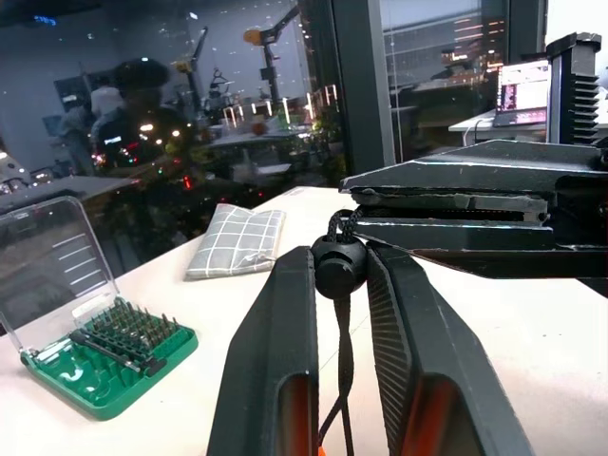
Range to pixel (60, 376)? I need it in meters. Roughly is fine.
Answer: About 0.35 meters from the camera.
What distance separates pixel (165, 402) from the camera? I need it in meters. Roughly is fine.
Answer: Close to 0.31 meters.
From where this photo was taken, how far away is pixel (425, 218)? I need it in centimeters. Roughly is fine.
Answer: 9 centimeters.
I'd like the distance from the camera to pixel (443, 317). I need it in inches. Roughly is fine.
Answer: That's 3 inches.
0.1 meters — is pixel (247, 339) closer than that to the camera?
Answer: Yes
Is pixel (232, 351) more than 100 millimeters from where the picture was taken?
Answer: No
